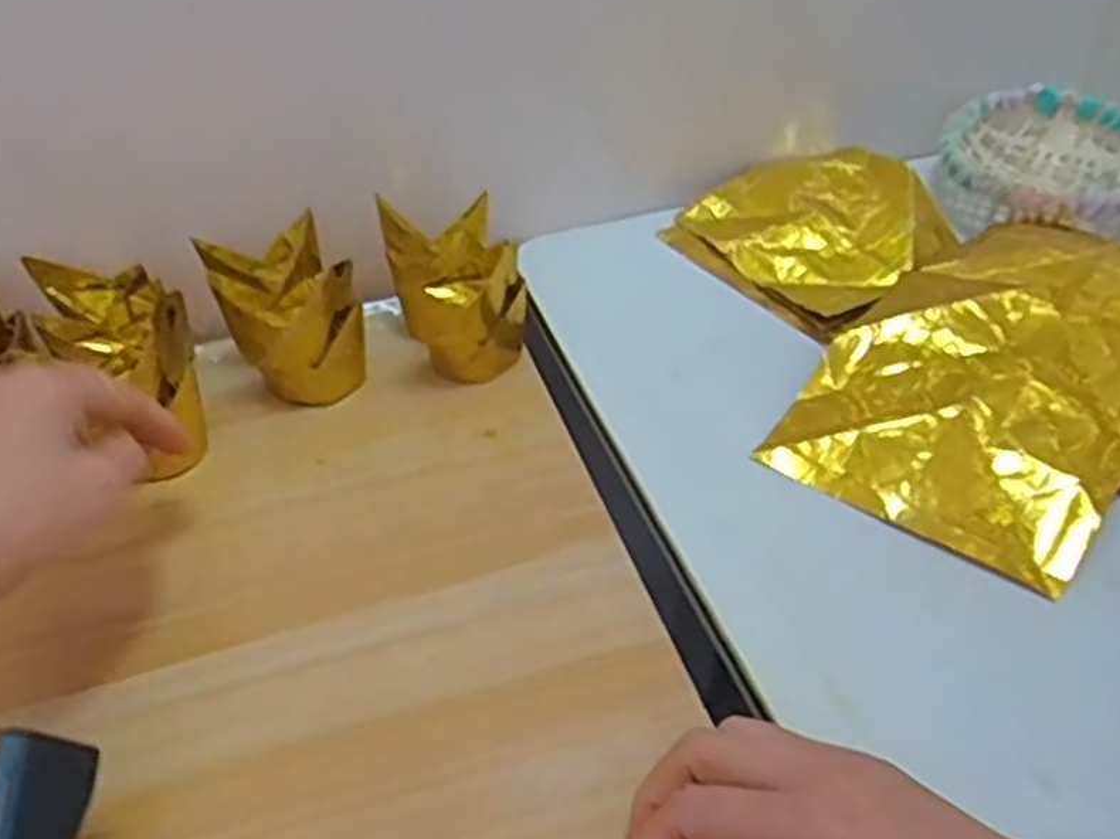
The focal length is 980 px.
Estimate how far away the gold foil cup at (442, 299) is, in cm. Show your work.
Edge pixels: (377, 197), (505, 371)
Real size ≈ 10.9 cm
Apparent size = √((505 - 377)² + (371 - 197)²) = 216 px
Distance from the camera = focal length × real size / apparent size = 980 × 10.9 / 216 = 49.5 cm
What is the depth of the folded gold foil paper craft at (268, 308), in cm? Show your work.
Edge pixels: (279, 233), (344, 399)
Real size ≈ 8.8 cm
Apparent size = √((344 - 279)² + (399 - 233)²) = 178 px
Distance from the camera = focal length × real size / apparent size = 980 × 8.8 / 178 = 48.4 cm
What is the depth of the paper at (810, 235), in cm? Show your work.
Edge pixels: (733, 287), (909, 165)
Real size ≈ 11.9 cm
Apparent size = √((909 - 733)² + (287 - 165)²) = 214 px
Distance from the camera = focal length × real size / apparent size = 980 × 11.9 / 214 = 54.5 cm
